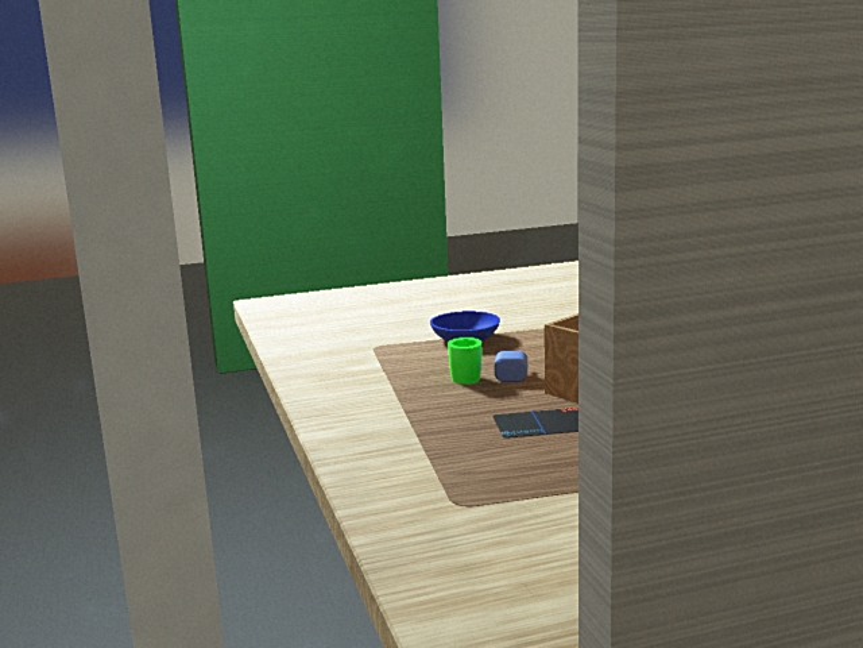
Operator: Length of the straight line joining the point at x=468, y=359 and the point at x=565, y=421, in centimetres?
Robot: 13.9
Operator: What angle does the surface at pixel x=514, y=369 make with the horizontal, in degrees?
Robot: 90
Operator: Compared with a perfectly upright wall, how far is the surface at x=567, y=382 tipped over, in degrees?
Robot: 0
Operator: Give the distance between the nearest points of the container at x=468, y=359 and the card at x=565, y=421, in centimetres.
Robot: 8.9
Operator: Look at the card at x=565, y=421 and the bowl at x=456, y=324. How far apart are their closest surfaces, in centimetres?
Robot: 19.6
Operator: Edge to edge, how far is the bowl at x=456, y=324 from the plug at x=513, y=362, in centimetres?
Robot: 7.1
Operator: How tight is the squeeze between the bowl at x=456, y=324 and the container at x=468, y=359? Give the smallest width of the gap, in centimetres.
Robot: 7.6
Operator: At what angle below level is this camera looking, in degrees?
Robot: 17
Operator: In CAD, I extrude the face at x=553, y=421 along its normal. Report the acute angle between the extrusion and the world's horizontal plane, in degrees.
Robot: 90
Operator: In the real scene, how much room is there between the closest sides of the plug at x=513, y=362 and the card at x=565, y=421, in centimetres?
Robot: 7.9
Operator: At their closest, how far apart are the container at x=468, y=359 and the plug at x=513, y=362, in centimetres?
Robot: 1.3
